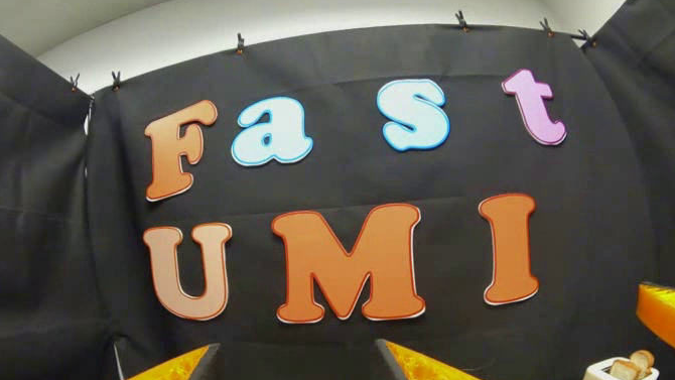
**Question:** The surface at (293,267) to the surface at (214,68), how far (meters)? Answer in JSON.
**Answer:** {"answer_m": 0.814}

**Question:** Find the real distance, not the image one, between the surface at (553,115) and the surface at (538,142). I need it in meters. Answer in JSON.
**Answer:** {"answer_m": 0.133}

**Question:** The surface at (308,174) and the surface at (327,362): distance (meters)? Answer in JSON.
**Answer:** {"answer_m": 0.537}

**Question:** Ranking the surface at (553,115) and the surface at (214,68) by distance from the camera, which comes out farther? Answer in JSON.
**Answer:** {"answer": "surface at (214,68)"}

**Question:** Could you figure out which of the surface at (293,267) and the surface at (245,101) is farther away? Answer in JSON.
**Answer:** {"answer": "surface at (245,101)"}

**Question:** The surface at (327,362) is how far from the camera (meters)? Answer in JSON.
**Answer:** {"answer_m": 0.684}

**Question:** Checking: how far is the surface at (308,174) from my camera right now (meters)? Answer in JSON.
**Answer:** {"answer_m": 0.808}

**Question:** Distance of the surface at (538,142) from the lens (meters)? Answer in JSON.
**Answer:** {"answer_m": 0.731}

